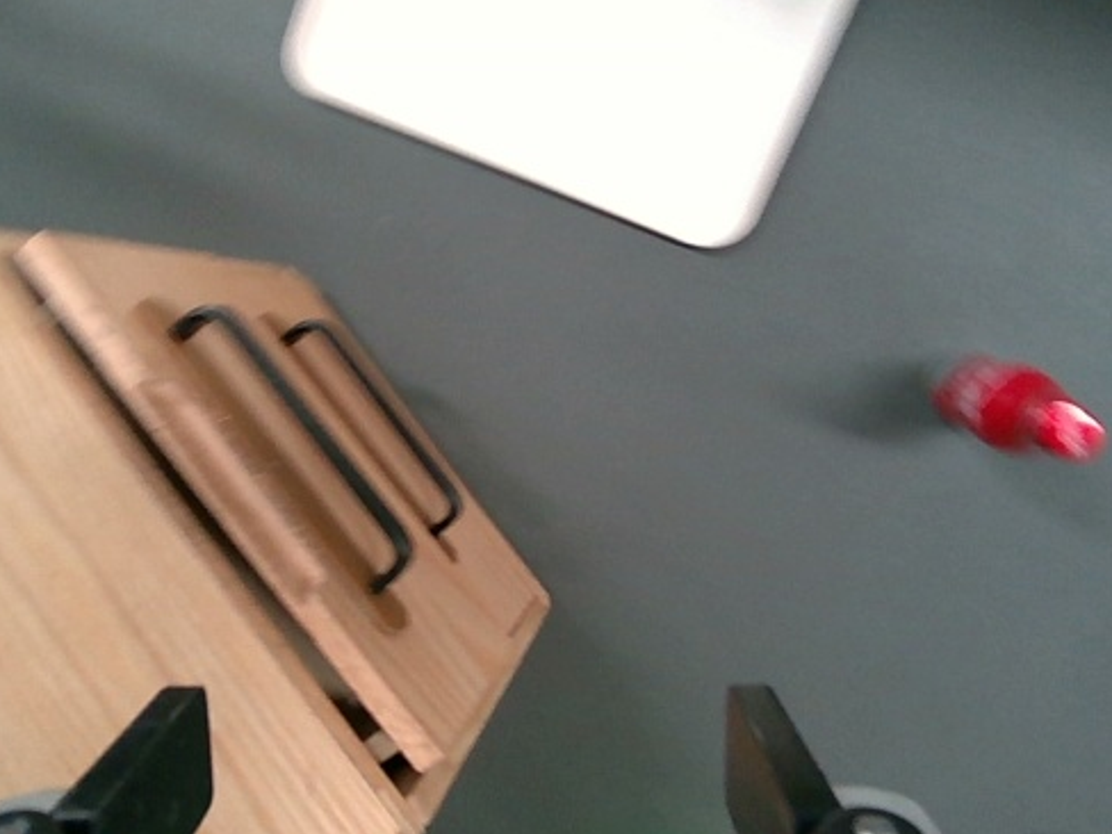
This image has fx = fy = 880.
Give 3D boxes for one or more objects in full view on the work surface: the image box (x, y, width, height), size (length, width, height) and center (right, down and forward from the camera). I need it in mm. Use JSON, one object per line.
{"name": "red bottle", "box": [932, 355, 173, 108], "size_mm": [54, 46, 156], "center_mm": [277, -10, 555]}

